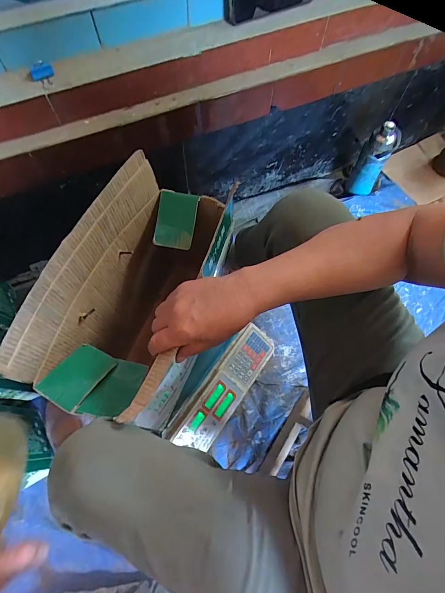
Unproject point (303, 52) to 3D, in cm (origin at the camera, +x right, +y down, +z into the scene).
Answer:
(14.9, -45.1, 63.0)

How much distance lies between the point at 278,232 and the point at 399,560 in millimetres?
366

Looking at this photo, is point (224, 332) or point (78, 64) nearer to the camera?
point (224, 332)

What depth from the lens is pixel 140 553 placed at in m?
0.312

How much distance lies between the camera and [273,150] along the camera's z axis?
860mm

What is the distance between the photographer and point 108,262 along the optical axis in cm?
53.2

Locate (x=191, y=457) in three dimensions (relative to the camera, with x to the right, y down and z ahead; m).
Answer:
(-0.036, 0.185, 0.392)

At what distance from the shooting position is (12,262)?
0.791 m

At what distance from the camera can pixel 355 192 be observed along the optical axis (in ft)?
3.073

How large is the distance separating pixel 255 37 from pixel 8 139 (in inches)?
17.08

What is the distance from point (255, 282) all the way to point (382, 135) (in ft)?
2.086

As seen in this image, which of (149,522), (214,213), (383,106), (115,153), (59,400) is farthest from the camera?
(383,106)

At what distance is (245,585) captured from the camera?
1.038 ft

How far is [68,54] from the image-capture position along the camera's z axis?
1.713ft

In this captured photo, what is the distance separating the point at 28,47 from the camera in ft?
1.613

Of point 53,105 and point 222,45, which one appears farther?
point 222,45

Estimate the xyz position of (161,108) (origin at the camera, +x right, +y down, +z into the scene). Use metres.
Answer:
(-0.103, -0.319, 0.578)

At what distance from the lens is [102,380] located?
472mm

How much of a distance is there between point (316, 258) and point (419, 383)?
6.29 inches

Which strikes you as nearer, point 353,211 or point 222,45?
point 222,45

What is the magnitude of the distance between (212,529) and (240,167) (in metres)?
0.910

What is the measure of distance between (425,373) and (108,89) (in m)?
0.578

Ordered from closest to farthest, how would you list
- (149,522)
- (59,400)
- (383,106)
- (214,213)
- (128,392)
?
1. (149,522)
2. (59,400)
3. (128,392)
4. (214,213)
5. (383,106)
